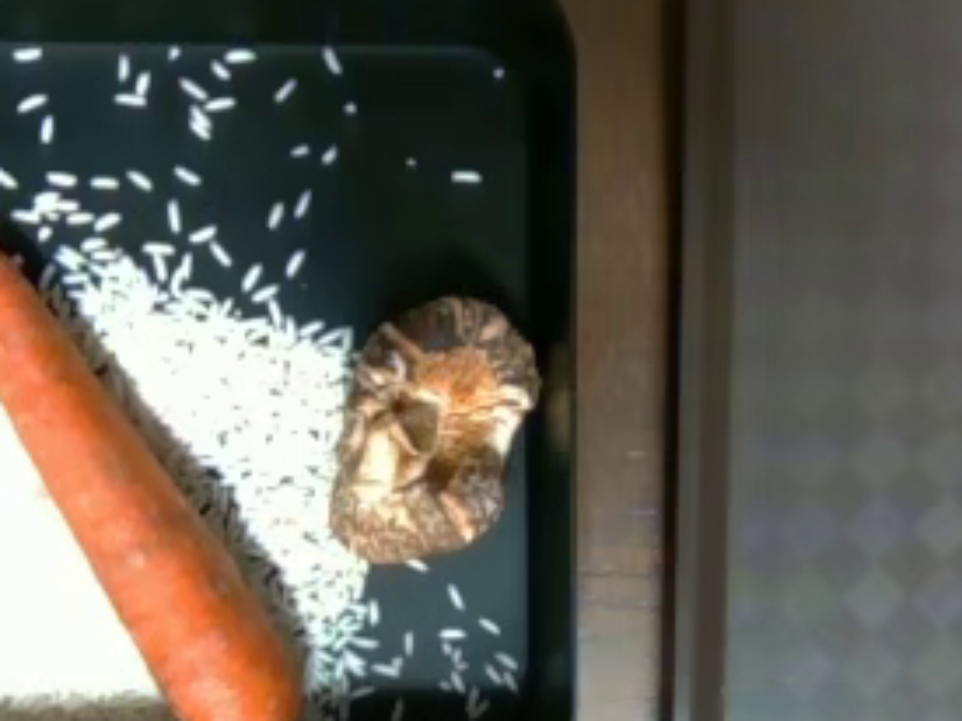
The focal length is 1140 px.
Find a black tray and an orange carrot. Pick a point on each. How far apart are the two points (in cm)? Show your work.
Black tray: at (442, 8), depth ≈ 26.5 cm
Orange carrot: at (208, 642), depth ≈ 25.3 cm
Gap in the image plane ≈ 15.5 cm
Depth gap = 26.5 - 25.3 = 1.2 cm
Straight-line distance = √(gap in the image plane² + depth gap²) = √(15.5² + 1.2²) = 15.5 cm
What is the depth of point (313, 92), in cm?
27.4
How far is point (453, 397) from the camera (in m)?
0.25
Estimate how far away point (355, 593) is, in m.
0.28
